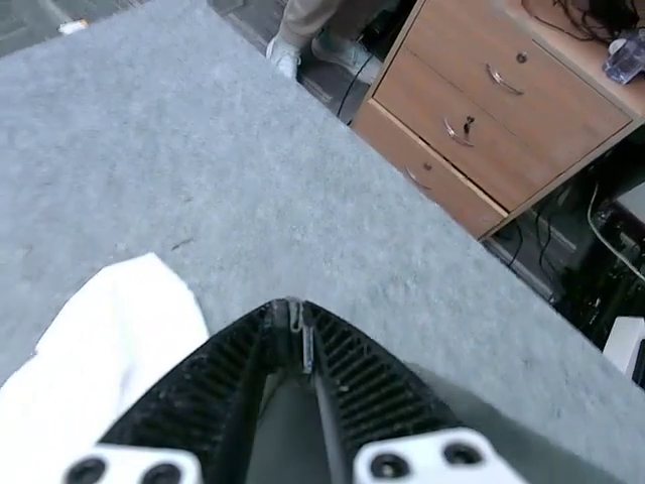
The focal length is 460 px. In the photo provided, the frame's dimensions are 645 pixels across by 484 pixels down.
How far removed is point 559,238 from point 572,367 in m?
1.178

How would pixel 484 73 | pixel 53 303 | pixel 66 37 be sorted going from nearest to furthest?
pixel 53 303 < pixel 66 37 < pixel 484 73

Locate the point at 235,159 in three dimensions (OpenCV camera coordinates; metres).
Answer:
(-0.074, -0.074, 0.444)

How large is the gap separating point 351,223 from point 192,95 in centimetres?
21.0

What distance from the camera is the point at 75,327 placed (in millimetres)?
339

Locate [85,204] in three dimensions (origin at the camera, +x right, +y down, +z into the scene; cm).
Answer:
(-19.4, -2.8, 39.4)

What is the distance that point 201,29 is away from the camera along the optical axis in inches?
20.37

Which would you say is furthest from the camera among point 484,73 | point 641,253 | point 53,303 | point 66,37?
point 641,253

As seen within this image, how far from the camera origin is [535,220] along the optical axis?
146.3cm

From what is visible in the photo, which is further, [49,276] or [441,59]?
[441,59]

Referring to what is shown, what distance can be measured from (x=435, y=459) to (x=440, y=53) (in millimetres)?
1017

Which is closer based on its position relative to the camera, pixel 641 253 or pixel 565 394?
pixel 565 394

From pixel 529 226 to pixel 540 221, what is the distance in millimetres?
49

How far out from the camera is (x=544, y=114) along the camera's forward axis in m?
0.947

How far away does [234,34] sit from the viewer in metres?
0.524

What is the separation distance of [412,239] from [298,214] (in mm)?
112

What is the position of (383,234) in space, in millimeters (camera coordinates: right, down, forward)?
(69, -2, 436)

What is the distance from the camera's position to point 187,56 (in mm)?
494

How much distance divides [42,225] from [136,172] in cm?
8.8

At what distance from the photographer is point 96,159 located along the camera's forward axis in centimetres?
41.6

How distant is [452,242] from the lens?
447 mm

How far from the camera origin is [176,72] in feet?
1.580
